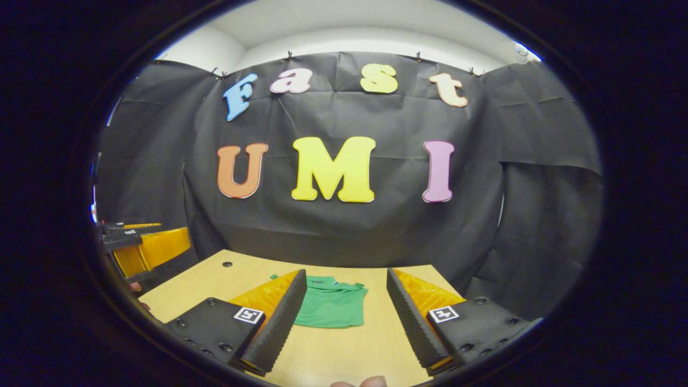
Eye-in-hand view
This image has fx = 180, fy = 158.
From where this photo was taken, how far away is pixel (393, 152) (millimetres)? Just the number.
692

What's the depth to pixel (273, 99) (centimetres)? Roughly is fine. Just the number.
69

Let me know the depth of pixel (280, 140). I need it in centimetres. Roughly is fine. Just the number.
71

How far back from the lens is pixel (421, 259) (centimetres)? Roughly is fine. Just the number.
73

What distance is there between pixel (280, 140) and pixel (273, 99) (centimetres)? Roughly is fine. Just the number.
29

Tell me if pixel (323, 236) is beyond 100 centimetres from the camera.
nope

